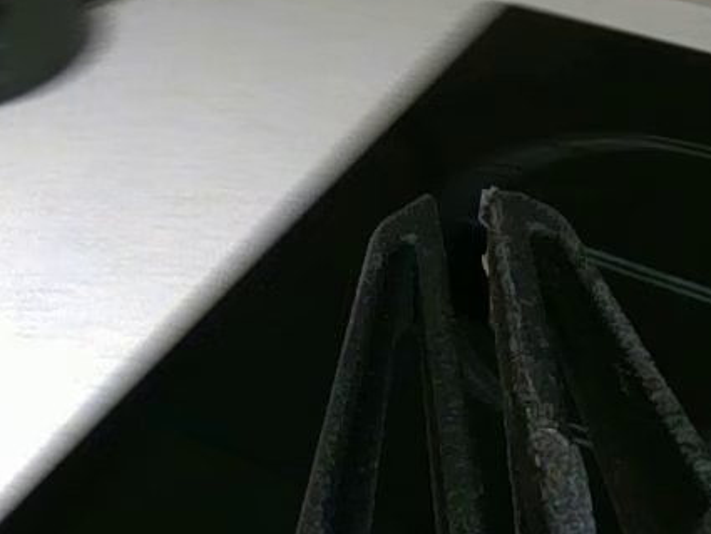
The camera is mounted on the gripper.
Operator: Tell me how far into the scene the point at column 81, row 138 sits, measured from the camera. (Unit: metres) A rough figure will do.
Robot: The camera is 0.54 metres from the point at column 81, row 138.
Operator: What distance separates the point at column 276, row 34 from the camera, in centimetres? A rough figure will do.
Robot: 60 centimetres from the camera.
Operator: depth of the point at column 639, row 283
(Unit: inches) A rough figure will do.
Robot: Somewhere near 17 inches.
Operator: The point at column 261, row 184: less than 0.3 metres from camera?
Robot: No
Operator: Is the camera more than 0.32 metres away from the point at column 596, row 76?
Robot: Yes
